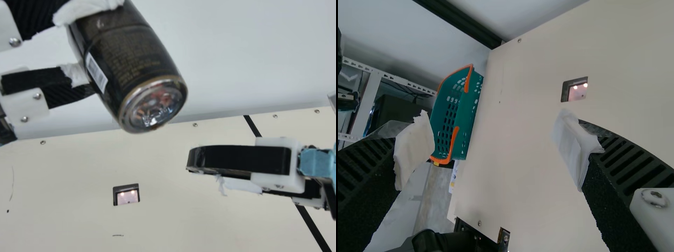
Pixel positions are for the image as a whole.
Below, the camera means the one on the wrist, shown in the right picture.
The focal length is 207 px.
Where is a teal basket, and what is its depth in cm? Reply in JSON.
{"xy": [459, 105], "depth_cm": 71.5}
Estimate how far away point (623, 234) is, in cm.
6.4
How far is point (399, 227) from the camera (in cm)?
248.9
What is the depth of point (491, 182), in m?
0.583
